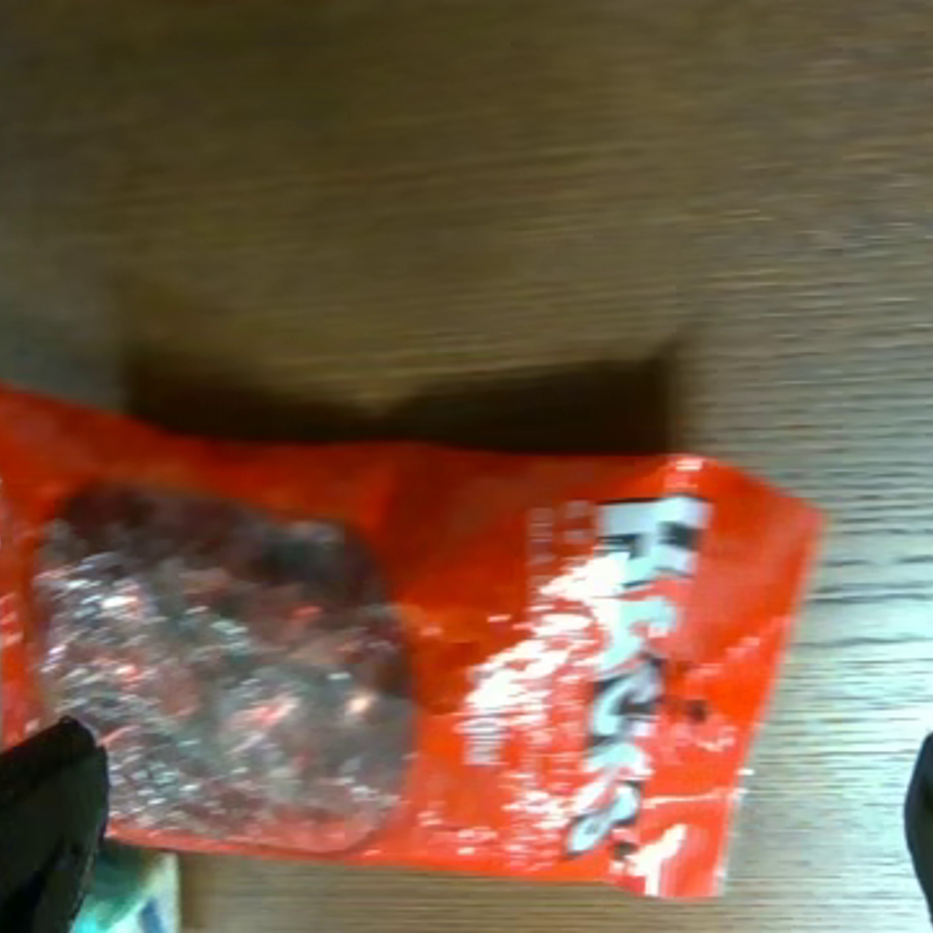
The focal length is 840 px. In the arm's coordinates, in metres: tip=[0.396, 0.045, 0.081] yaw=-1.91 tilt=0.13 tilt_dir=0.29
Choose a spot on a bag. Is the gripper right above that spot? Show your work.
Bag: at (410, 651)
Spot straight below the gripper: (530, 555)
Gap right in the picture ≈ -0.021 m
Gap up in the picture ≈ -0.018 m
Picture right, in the arm's axes = (cos(yaw), sin(yaw)) = (cos(-1.91), sin(-1.91)) = (-0.333, -0.943)
Picture up, in the arm's axes = (-sin(yaw), cos(yaw)) = (0.943, -0.333)
Move = gap right × picture right + gap up × picture up = -0.021 × (-0.333, -0.943) + (-0.018) × (0.943, -0.333) = (-0.010, 0.026) m
New position = tip + move = (0.396, 0.045) + (-0.010, 0.026) = (0.386, 0.071) m
Length of the move = √((-0.010)² + 0.026²) = 0.028 m
Lined up (within 0.02 m)? 0.028 ≥ 0.02, so no
